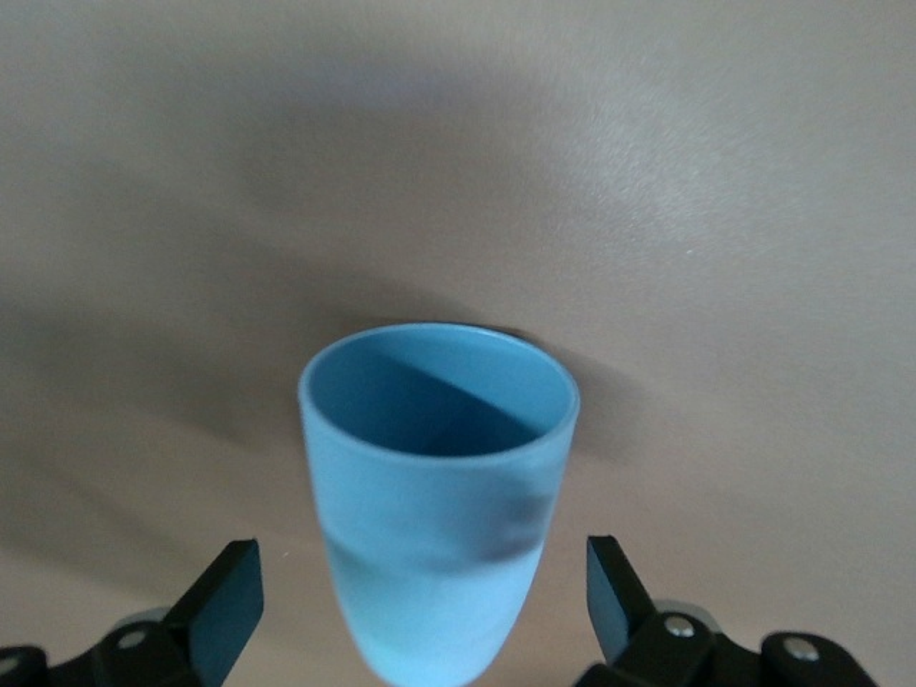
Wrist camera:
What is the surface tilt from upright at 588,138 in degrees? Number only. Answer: 90
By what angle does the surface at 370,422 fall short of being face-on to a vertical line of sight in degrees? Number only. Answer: 41
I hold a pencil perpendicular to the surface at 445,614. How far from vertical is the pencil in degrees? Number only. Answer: 12
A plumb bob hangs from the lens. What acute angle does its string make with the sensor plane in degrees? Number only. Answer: 70
